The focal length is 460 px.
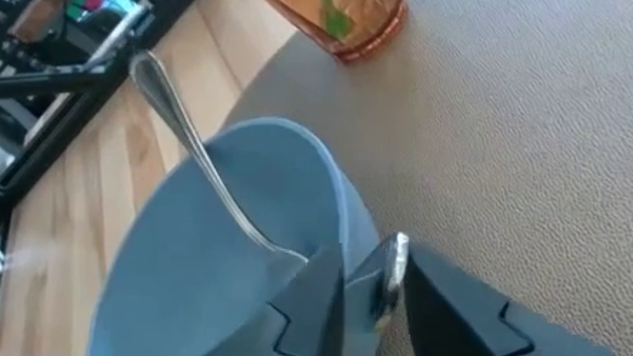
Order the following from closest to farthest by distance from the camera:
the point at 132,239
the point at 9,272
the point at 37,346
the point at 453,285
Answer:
1. the point at 453,285
2. the point at 132,239
3. the point at 37,346
4. the point at 9,272

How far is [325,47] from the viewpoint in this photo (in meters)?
0.309

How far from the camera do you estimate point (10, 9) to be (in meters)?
1.564

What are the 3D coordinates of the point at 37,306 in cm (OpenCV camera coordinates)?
(-26.7, 12.4, 45.4)

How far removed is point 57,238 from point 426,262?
504 millimetres

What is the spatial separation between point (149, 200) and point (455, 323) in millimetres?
205

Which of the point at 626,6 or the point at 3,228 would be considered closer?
the point at 626,6

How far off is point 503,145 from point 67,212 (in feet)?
1.541

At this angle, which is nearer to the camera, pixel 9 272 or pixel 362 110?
pixel 362 110

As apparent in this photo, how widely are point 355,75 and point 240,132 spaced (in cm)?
11.2

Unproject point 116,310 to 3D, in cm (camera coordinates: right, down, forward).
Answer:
(-9.7, 6.5, 23.0)

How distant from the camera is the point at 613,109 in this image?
0.186 metres

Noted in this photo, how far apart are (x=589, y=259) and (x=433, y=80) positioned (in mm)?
130

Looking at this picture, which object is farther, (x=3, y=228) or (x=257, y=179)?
(x=3, y=228)

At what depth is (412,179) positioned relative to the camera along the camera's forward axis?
23.7 cm

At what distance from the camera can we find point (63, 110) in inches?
24.82

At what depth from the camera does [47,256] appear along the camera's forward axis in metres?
0.492

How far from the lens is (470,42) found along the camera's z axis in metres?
0.254

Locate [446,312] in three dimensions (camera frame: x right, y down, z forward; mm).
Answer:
(22, 23, 76)

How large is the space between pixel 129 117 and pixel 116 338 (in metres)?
0.355

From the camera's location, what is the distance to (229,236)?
0.251 metres

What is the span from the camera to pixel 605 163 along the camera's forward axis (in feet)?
0.586

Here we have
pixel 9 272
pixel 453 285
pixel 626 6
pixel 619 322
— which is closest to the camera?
pixel 453 285
